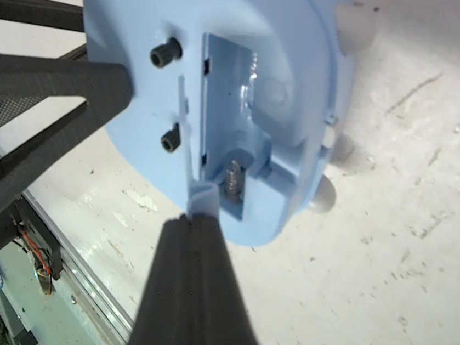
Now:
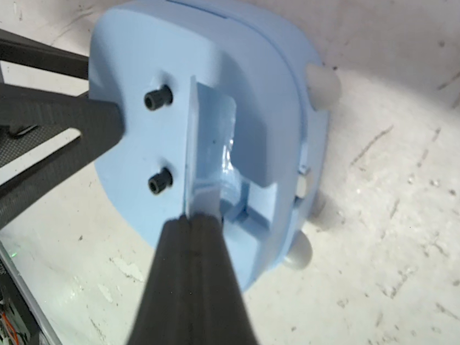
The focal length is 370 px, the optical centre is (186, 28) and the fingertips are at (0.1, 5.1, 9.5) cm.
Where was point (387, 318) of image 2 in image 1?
[414, 256]
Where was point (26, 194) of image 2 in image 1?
[34, 166]
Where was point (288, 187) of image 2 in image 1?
[314, 139]
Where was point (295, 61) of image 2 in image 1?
[325, 4]
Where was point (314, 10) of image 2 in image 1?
out of view
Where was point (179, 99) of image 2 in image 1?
[189, 53]
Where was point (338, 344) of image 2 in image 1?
[358, 274]
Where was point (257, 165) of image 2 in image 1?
[281, 124]
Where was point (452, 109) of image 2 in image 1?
out of view
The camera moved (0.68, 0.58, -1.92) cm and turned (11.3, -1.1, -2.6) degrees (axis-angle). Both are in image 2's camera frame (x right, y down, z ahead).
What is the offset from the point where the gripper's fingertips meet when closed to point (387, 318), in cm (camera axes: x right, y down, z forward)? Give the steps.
Same point in image 1: (414, 256)
Lens distortion: small
With the camera's turn undone = (414, 256) rotated by (-11.3, 1.1, 2.6) degrees = (449, 390)
Shift in y = 390 - 318 = 72 px
Pixels from centre = 390 - 28 = 362 px
Depth = (focal length * move down - pixels from centre * move ahead) / shift = (370 * 0.58 - 362 * (-1.92)) / 72 = (214.6 - (-695.04)) / 72 = 909.64 / 72 = 12.6 cm
Right of the camera ≈ 6.9 cm
Down from the camera ≈ 9.3 cm
From the fingertips = (right, down, depth) - fingertips = (6.9, 9.3, 12.6) - (0.1, 5.1, 9.5) = (6.8, 4.2, 3.1) cm
Between the fingers? no
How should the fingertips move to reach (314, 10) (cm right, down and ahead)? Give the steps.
Same point in image 1: out of view, so can't triangulate
Depth by eye ≈ 12.4 cm
Right of the camera = (x - centre x) * depth / focal length = (314 - 186) * 12.4 / 370 = 4.3 cm
Down from the camera = (y - centre y) * depth / focal length = (10 - 28) * 12.4 / 370 = -0.6 cm
From the fingertips = (right, down, depth) - fingertips = (4.3, -0.6, 12.4) - (0.1, 5.1, 9.5) = (4.2, -5.7, 2.9) cm
Between the fingers? no
